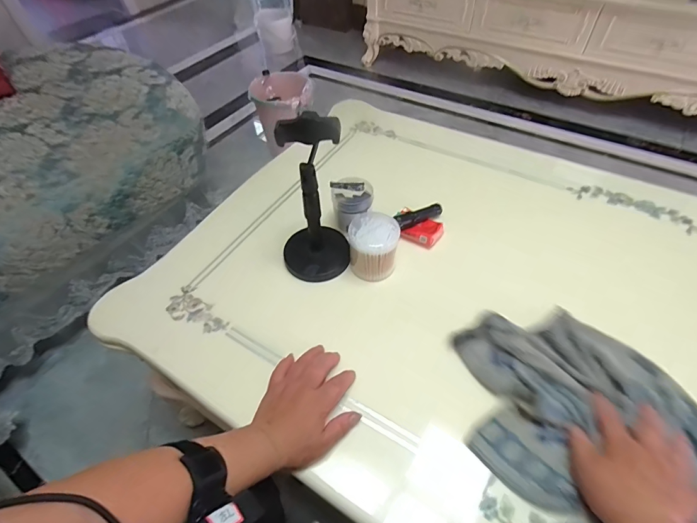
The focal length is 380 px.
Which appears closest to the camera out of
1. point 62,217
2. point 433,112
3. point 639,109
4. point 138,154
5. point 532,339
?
point 532,339

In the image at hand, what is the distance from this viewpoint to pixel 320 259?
60.5 centimetres

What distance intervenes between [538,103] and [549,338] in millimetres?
1633

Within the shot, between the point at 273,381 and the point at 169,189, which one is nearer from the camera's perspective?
the point at 273,381

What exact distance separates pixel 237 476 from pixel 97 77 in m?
1.614

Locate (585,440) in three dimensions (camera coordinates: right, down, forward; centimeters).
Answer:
(26.8, 20.2, 42.6)

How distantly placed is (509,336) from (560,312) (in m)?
0.091

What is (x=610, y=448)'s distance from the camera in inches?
16.16

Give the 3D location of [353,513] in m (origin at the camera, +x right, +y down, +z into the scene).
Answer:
(0.006, 0.289, 0.432)

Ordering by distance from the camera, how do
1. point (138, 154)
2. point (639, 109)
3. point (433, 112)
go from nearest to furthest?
1. point (138, 154)
2. point (639, 109)
3. point (433, 112)

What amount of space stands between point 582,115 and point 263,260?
65.97 inches

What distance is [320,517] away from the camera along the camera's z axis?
2.501 feet

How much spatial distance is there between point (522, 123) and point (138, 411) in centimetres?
190.6

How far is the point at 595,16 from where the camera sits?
1.443 metres

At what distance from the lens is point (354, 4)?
7.875ft

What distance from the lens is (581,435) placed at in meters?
0.432

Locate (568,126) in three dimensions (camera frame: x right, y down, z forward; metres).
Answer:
(0.987, -0.605, 1.695)

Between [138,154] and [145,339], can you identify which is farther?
[138,154]

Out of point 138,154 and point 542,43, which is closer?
point 138,154

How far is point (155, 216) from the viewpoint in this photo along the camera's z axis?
1.195 meters

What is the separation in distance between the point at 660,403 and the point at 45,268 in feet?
4.115

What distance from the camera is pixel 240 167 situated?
5.197 feet

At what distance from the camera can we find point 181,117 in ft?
3.899
